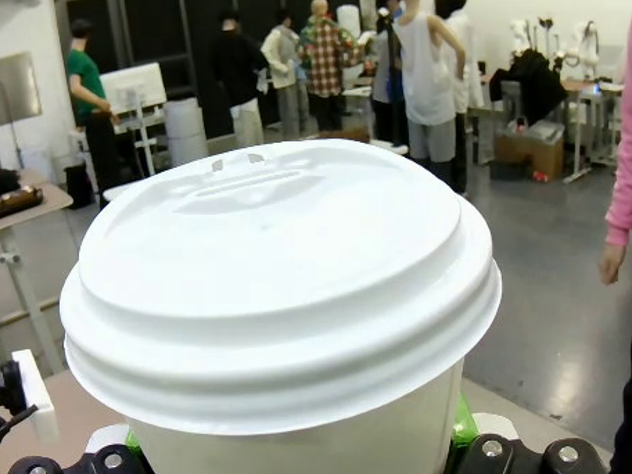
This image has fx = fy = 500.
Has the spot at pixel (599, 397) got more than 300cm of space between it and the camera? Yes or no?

no

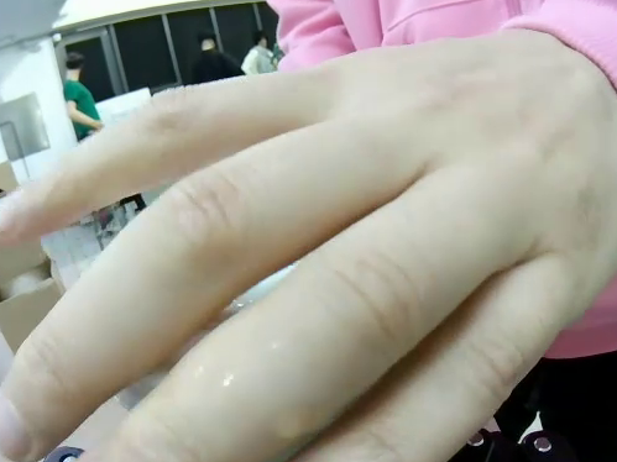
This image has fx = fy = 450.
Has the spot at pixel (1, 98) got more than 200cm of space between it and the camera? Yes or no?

yes

